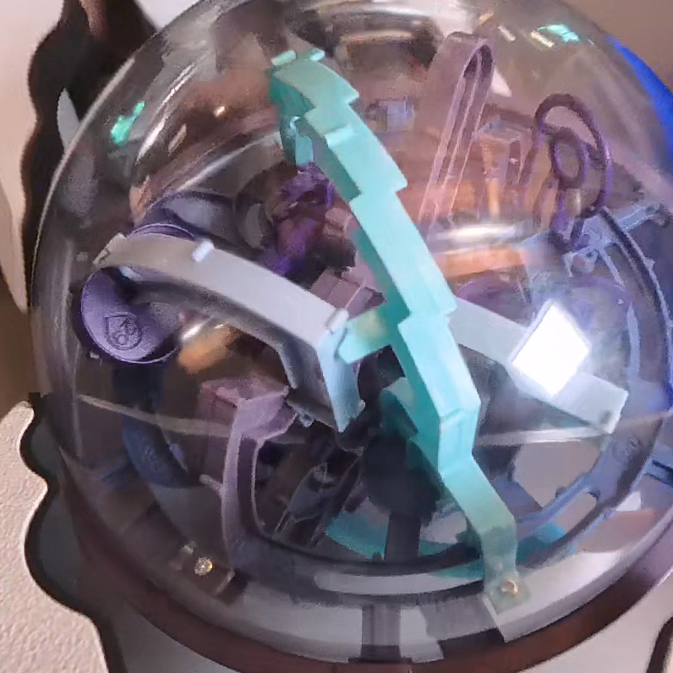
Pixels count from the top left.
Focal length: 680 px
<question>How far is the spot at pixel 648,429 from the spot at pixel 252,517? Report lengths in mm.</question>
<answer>68</answer>
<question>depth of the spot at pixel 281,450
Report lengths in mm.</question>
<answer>111</answer>
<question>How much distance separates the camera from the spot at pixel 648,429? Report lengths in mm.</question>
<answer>110</answer>
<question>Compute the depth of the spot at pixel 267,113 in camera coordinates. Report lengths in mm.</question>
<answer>126</answer>
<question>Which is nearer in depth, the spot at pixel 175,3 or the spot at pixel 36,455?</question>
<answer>spot at pixel 36,455</answer>
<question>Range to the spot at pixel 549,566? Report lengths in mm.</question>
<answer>106</answer>
